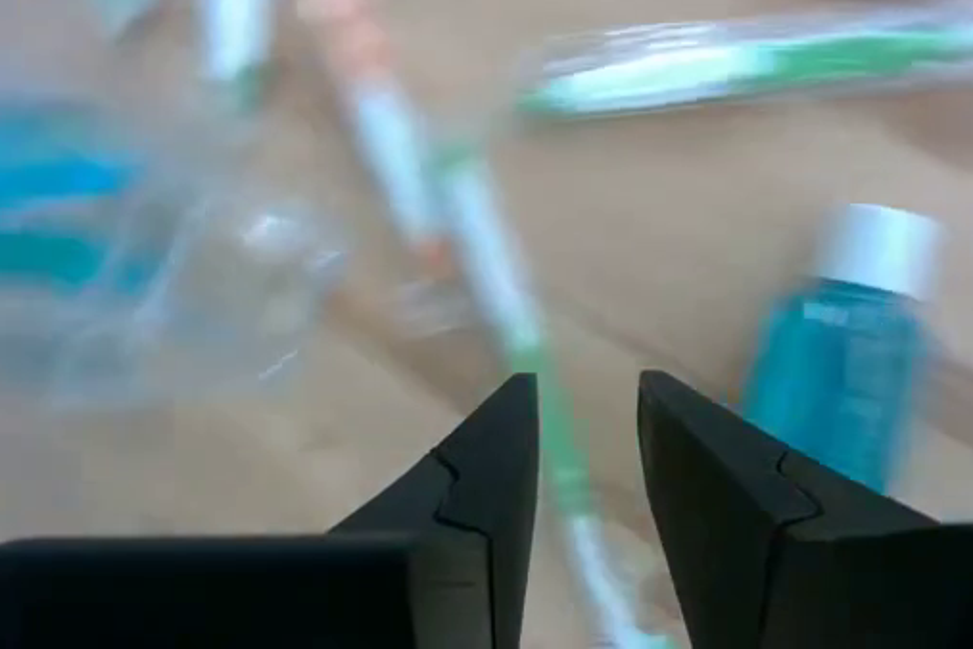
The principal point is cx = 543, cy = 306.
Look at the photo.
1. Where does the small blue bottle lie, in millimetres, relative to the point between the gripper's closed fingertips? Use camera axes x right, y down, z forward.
(67, 2, 52)
